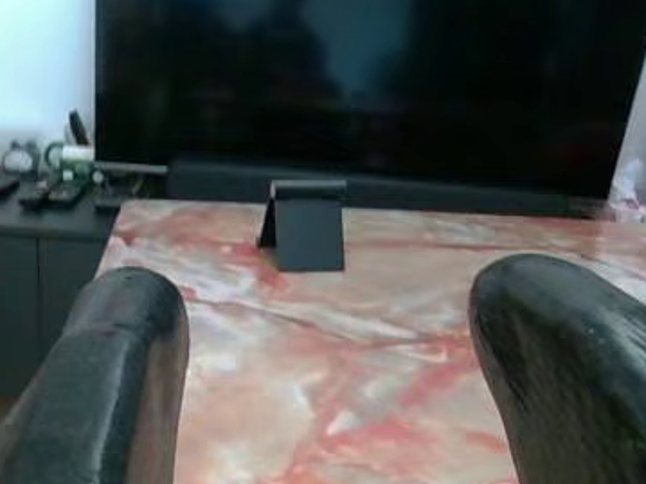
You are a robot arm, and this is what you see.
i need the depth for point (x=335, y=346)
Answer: about 0.507m
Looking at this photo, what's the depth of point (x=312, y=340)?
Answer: about 0.510m
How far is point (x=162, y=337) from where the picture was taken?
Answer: about 0.081m
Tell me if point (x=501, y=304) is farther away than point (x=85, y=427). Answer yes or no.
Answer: yes
